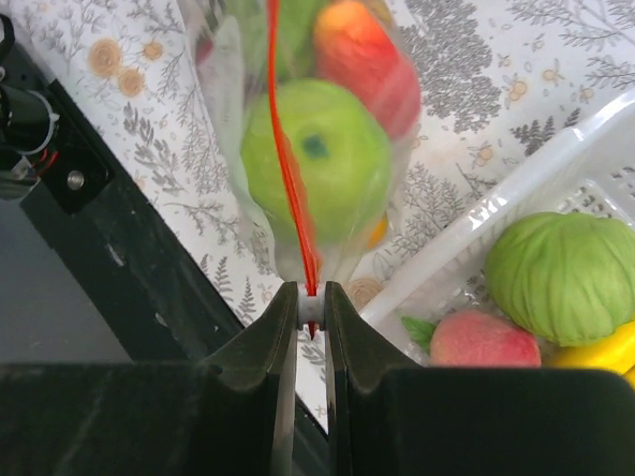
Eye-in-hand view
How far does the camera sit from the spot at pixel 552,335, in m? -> 0.270 meters or so.
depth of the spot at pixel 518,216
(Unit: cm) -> It's about 30.1 centimeters away.
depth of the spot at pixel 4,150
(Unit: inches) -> About 16.4 inches from the camera.
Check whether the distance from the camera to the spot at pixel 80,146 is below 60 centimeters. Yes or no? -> Yes.
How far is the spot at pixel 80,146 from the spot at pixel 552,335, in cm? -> Just about 45.8 centimeters.
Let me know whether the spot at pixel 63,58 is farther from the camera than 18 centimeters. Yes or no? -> Yes.
